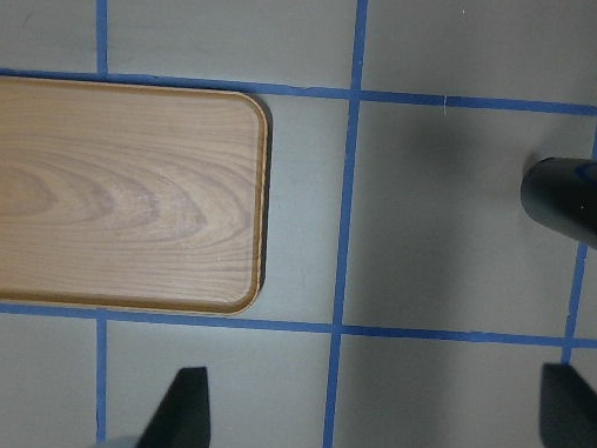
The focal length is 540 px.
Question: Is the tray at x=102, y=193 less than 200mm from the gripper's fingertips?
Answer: Nope

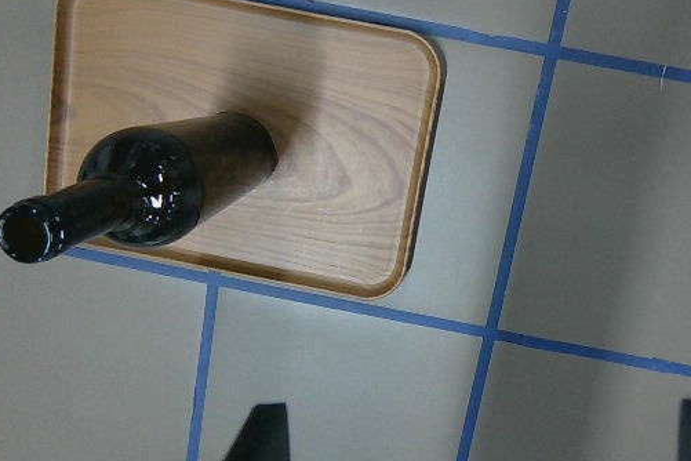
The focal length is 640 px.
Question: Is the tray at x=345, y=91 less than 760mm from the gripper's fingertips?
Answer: Yep

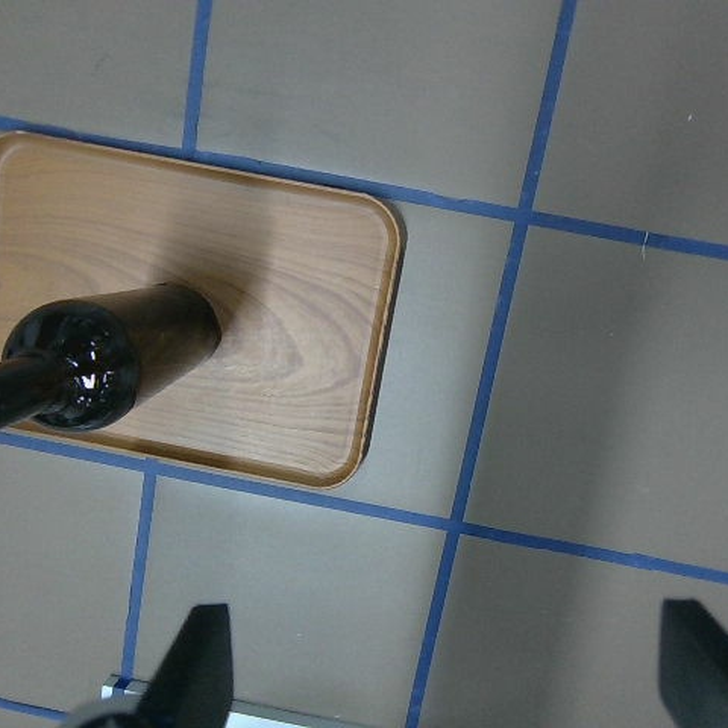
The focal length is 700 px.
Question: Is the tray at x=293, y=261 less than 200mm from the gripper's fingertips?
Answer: Nope

